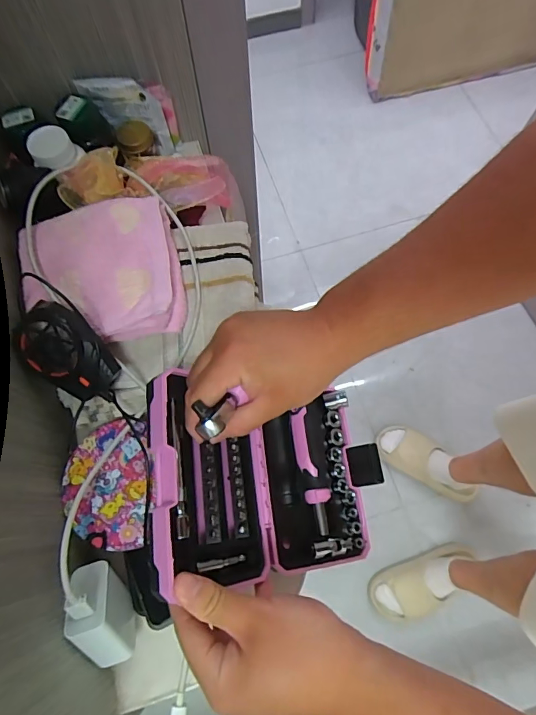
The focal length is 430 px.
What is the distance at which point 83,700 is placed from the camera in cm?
29.0

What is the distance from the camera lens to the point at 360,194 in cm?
144.0

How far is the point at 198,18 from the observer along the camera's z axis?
0.552 m

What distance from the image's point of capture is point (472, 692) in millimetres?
228

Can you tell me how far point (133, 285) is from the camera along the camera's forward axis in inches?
14.25

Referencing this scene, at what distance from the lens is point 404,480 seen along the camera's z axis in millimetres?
1093

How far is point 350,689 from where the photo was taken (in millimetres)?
221

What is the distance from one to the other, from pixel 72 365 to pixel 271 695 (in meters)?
0.256

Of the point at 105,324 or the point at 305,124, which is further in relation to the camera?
the point at 305,124

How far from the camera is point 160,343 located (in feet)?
1.260

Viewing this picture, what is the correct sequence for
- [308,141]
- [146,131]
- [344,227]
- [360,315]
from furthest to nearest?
[308,141] > [344,227] > [146,131] > [360,315]

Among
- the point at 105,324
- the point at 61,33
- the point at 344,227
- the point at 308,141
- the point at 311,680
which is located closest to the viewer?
the point at 311,680

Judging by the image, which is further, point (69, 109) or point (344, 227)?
point (344, 227)

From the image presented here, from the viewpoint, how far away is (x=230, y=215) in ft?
1.594

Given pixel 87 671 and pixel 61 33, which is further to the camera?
pixel 61 33

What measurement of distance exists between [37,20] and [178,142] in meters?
0.176

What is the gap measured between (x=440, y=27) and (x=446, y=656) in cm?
184.7

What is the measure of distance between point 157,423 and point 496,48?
193.7 cm

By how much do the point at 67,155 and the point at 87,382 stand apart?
0.739 feet

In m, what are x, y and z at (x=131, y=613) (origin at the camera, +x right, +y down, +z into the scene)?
(-0.111, 0.208, 0.347)

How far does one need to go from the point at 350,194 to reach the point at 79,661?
1436 mm

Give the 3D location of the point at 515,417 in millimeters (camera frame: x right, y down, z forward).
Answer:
(394, 96, 680)

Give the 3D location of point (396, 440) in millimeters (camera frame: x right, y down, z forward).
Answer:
(330, 214, 1096)
